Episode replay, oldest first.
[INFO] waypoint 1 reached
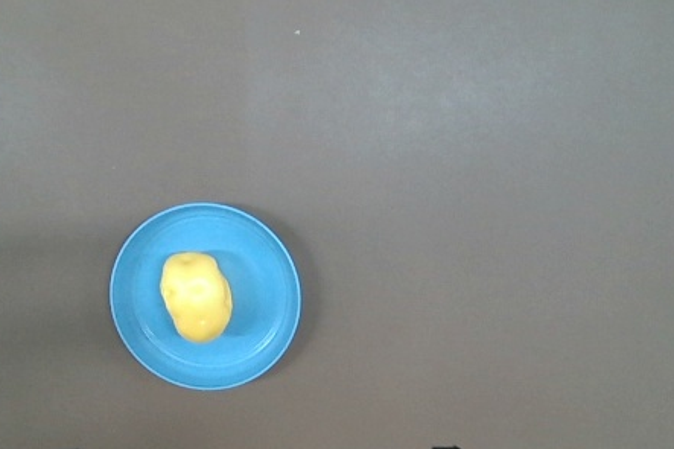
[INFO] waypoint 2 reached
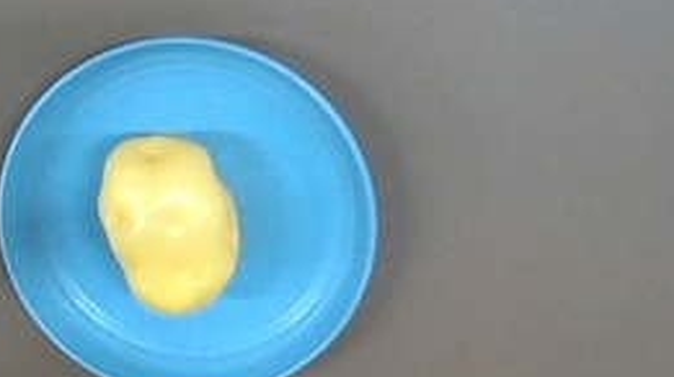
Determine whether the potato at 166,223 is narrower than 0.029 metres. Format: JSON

{"answer": false}

